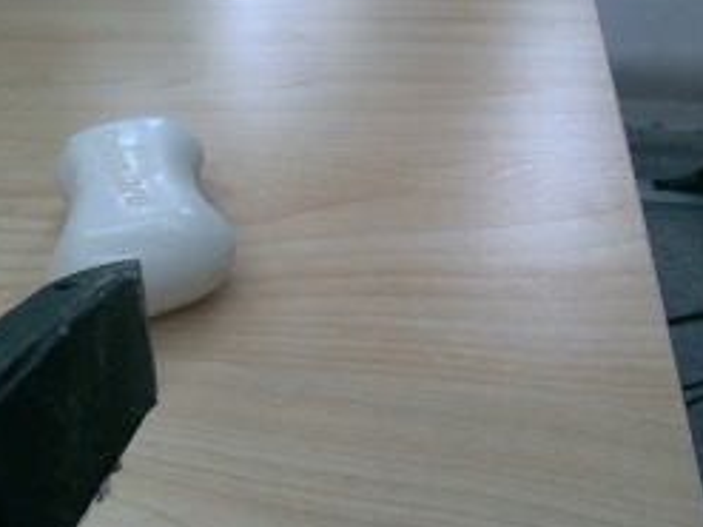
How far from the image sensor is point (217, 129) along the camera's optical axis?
28.1 cm

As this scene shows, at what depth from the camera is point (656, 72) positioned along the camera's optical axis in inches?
70.33

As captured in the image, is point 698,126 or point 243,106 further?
point 698,126

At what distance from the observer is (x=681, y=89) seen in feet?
5.527

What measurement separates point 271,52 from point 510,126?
156 millimetres

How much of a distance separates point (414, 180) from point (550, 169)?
5.2 cm

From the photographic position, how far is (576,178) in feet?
0.728

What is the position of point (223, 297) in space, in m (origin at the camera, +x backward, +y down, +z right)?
(-0.193, 0.010, -0.038)

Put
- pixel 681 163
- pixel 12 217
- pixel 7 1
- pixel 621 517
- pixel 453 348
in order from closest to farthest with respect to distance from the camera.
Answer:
pixel 621 517 → pixel 453 348 → pixel 12 217 → pixel 7 1 → pixel 681 163

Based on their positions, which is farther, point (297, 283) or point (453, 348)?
point (297, 283)

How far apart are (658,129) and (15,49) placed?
5.064 ft

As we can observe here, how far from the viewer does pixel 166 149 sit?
21.2 centimetres

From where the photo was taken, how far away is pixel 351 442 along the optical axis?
5.83 inches

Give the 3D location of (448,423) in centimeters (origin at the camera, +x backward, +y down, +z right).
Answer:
(-14.9, 3.8, 2.4)

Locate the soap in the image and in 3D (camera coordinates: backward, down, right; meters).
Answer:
(143,209), at (-0.182, -0.016, -0.059)

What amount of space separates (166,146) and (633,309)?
15.7cm

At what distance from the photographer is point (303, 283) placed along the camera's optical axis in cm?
19.4

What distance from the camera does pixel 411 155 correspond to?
0.247 meters
